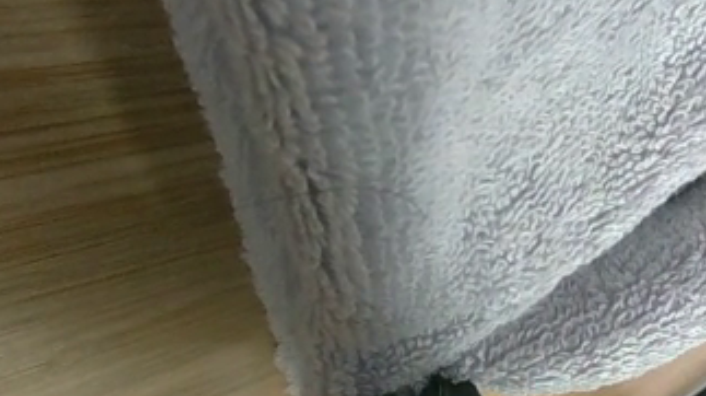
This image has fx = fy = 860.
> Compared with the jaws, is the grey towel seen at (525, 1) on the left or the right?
The grey towel seen at (525, 1)? right.
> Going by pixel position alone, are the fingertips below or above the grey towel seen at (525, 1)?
In the picture, the fingertips are below the grey towel seen at (525, 1).
